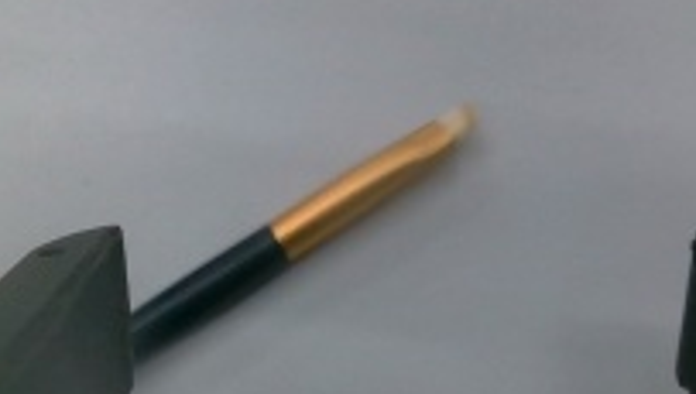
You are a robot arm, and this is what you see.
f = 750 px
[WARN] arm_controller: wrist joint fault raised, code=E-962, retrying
Q: camera to point 8,251 distance pls
Roughly is fine. Spell it out.
A: Thirteen centimetres.
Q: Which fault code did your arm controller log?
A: E-962
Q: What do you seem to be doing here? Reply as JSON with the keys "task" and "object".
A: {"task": "probably reaching to pick something up", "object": "small brush"}
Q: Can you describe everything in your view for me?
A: A slim brush with a dark handle, a gold-coloured metal section and a short pale tip lies diagonally on a plain grey surface. Dark parts of my gripper show at the lower left and the right edge, and the left one covers the end of the brush's handle. The picture is a little blurry.
Q: At what distance from the camera does the thin brush at 334,214 appear? Roughly is fine. Spell it out.
A: Thirteen centimetres.
Q: Estimate the distance between the camera and point 180,275. Roughly is fine. Spell it out.
A: Thirteen centimetres.
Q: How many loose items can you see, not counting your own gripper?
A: Just one
